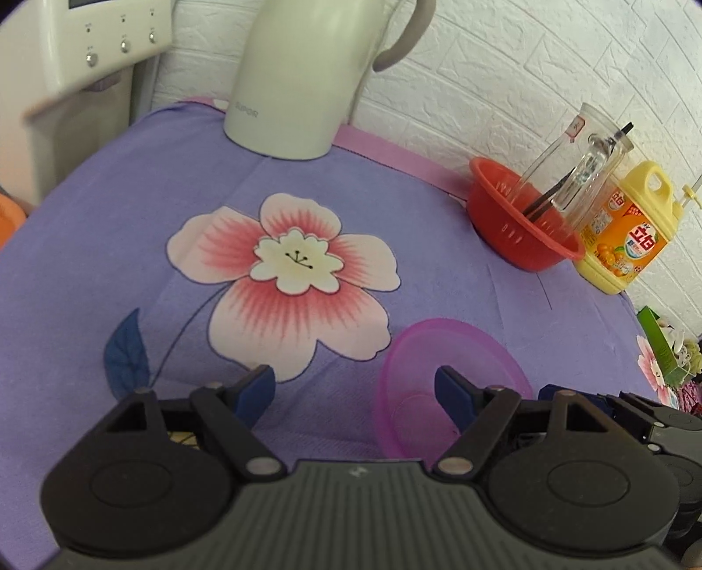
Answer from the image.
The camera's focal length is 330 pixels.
> Please compare the purple flowered cloth at 131,245 and pixel 503,249 and say which is nearer to the camera.
purple flowered cloth at 131,245
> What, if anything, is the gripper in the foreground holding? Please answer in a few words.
Nothing; it appears empty.
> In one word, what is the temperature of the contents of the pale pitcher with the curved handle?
Unknown; a photograph cannot show this.
> Which sits further from the lens, the yellow detergent bottle at 627,232 or pixel 294,538?
yellow detergent bottle at 627,232
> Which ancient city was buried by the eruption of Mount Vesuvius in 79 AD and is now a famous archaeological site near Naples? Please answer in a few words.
The city of Pompeii.
> Camera-to-red basket at 522,232 range? I need it in centimetres.
31.2
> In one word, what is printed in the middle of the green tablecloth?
Flower, though the tablecloth is purple, not green.
> Can you tell how far the white kettle at 302,79 is from the camera? I need it in centimetres.
24.7
